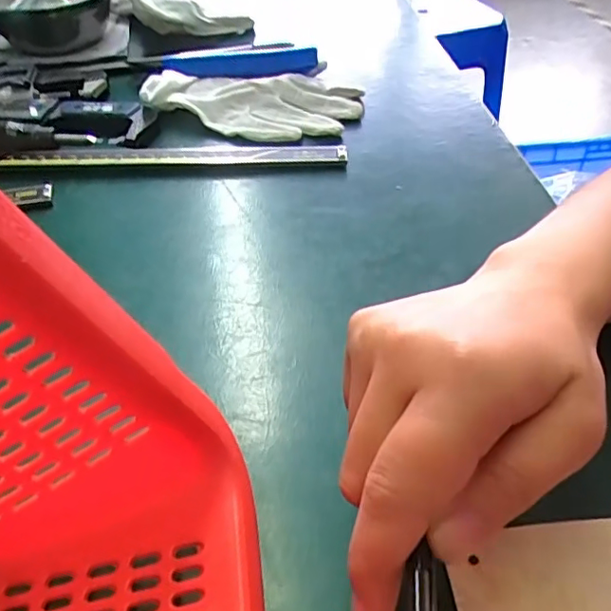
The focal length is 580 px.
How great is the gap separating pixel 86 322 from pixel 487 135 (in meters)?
0.325

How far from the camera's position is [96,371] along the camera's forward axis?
0.169 metres

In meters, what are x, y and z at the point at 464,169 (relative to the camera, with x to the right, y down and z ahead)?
(0.102, -0.087, 0.371)

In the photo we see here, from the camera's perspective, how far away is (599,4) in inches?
82.84

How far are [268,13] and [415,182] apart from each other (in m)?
0.482

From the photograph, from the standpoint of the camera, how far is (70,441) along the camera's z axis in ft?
0.604

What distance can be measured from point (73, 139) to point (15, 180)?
0.045m

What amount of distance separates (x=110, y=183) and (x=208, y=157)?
0.063 metres

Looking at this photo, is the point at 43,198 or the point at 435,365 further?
the point at 43,198

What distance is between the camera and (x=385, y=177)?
0.356 metres

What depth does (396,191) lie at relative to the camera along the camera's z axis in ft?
1.142

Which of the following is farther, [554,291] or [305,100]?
[305,100]

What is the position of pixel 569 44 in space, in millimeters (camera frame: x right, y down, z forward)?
(918, -909, 2005)

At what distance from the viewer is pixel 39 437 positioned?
0.178 meters

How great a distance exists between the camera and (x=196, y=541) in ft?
0.642

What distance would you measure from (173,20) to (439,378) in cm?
41.6

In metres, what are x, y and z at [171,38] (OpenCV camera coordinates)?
(-0.114, -0.226, 0.489)

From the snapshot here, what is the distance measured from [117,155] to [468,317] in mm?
277

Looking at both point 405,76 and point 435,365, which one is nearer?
point 435,365

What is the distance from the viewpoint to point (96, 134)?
0.374 meters

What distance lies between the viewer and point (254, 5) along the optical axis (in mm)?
708

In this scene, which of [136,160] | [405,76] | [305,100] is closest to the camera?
[136,160]

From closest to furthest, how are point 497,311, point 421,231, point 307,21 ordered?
1. point 497,311
2. point 421,231
3. point 307,21
